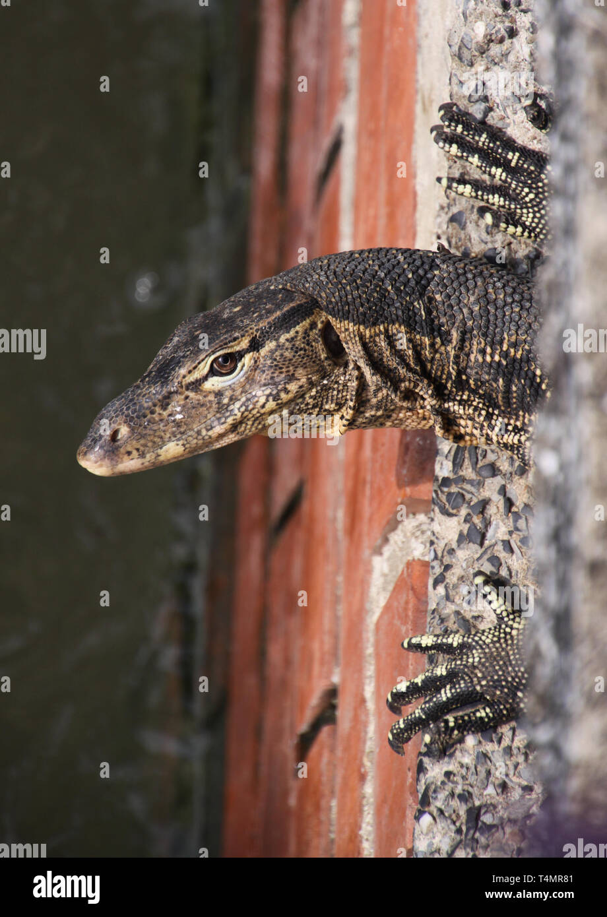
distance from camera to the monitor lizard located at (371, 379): 0.41 m
